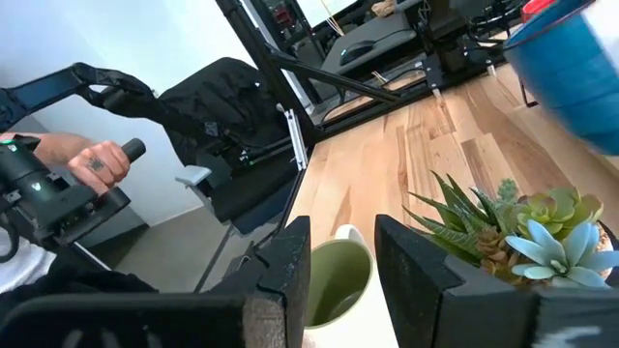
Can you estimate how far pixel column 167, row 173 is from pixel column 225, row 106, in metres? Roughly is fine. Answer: 1.9 metres or so.
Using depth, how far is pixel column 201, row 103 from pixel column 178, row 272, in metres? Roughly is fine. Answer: Best guess: 1.6 metres.
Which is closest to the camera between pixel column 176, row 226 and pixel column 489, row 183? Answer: That's pixel column 489, row 183.
